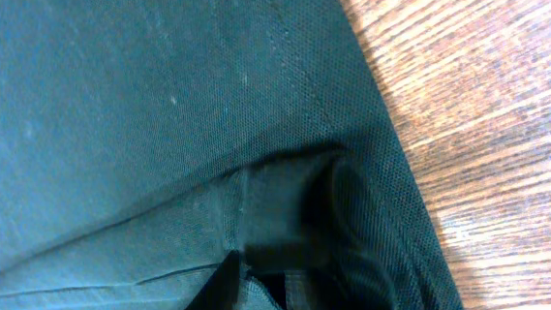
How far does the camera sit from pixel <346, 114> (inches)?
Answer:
Approx. 3.3 inches.
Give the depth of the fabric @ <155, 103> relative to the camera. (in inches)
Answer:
Approx. 4.4 inches.
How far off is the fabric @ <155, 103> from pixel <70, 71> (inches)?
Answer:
Approx. 1.8 inches.
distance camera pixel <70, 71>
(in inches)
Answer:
Approx. 4.9 inches.
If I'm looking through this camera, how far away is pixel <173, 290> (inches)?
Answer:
Approx. 6.1 inches.
